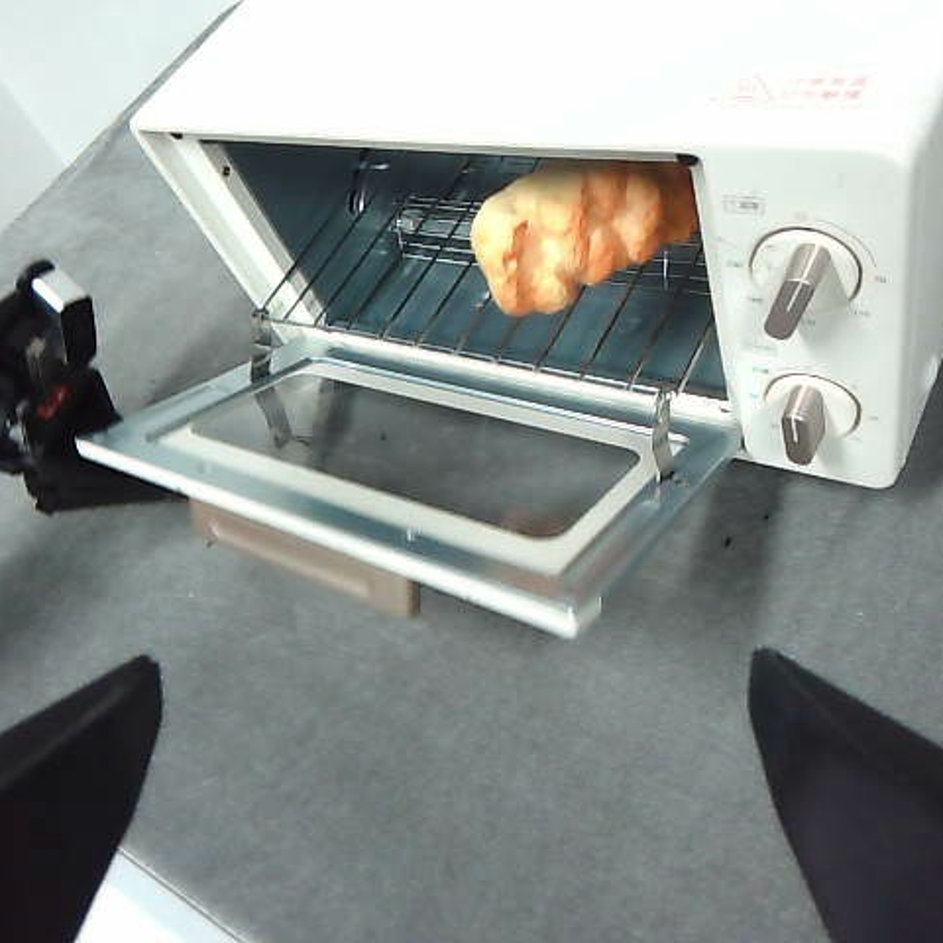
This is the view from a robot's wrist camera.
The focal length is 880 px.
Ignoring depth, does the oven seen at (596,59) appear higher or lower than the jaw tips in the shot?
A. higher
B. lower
A

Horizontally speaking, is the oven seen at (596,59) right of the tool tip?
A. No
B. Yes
B

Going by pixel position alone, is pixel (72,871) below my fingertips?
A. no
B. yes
B

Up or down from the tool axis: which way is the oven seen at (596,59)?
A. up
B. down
A

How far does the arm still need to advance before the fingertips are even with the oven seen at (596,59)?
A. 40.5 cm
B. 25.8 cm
B

